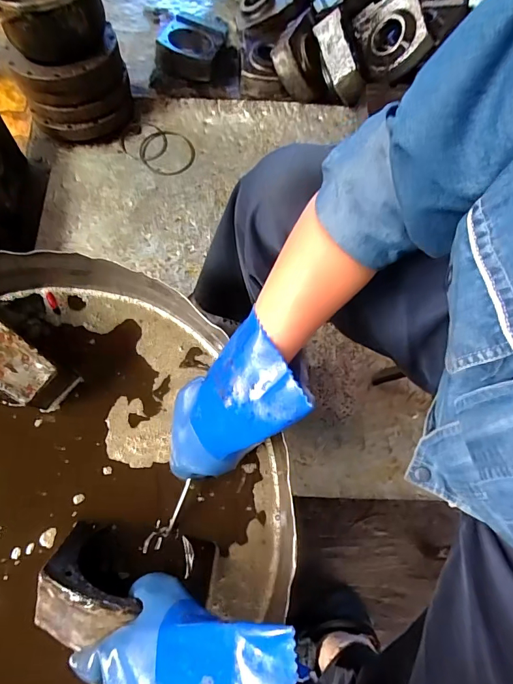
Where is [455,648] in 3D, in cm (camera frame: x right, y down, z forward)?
(15.9, 24.7, 32.9)

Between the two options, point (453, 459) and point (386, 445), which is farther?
point (386, 445)

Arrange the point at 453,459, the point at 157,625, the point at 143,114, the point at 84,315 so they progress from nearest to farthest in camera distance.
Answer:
the point at 157,625 < the point at 453,459 < the point at 84,315 < the point at 143,114

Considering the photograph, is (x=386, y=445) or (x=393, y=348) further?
(x=386, y=445)

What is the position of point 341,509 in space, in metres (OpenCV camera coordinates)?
(0.158, 0.318, 0.766)

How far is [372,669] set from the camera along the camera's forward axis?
1.218 ft

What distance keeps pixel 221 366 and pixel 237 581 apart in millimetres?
258

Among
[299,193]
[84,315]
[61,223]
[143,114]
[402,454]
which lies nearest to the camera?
[299,193]

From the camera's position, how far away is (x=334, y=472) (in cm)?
78.9

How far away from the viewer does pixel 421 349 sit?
0.468m

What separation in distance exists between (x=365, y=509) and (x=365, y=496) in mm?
24

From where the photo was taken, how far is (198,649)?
28.1 cm

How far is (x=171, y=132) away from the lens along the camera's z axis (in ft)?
3.399

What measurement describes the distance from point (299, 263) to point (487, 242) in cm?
14.0

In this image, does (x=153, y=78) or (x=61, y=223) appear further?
(x=153, y=78)

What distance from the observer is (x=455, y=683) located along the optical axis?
30.9cm

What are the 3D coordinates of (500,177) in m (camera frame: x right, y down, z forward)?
(0.132, -0.089, 0.236)

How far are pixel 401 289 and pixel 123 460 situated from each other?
36.9cm

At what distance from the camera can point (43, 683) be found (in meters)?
0.384

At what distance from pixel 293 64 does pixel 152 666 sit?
1218mm

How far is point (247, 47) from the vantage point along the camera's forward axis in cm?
111.8

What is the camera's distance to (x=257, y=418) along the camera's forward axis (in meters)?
0.335

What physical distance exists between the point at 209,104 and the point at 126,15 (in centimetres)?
46.8
